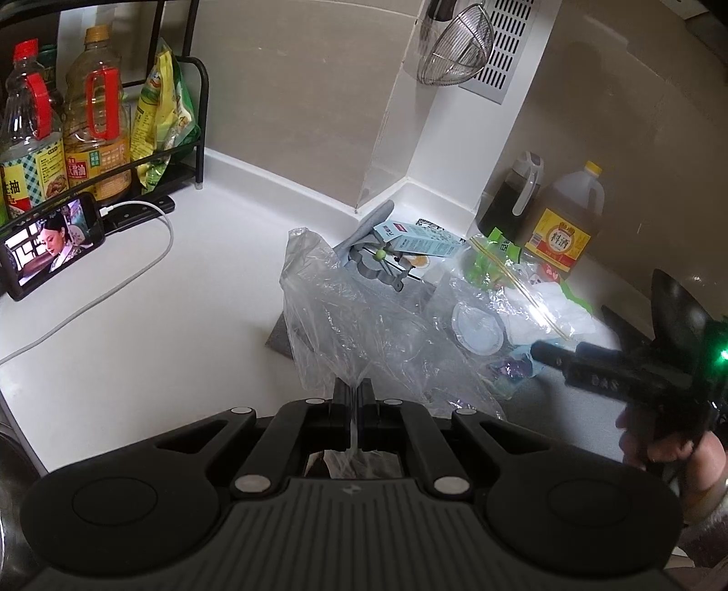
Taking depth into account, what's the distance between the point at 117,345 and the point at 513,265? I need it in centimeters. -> around 50.0 cm
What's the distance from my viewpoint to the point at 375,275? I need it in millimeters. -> around 445 mm
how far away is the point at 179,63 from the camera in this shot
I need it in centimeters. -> around 38.2 cm
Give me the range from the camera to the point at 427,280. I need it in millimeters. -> around 463 mm
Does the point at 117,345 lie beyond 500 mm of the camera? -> no
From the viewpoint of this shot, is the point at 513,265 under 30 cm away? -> no
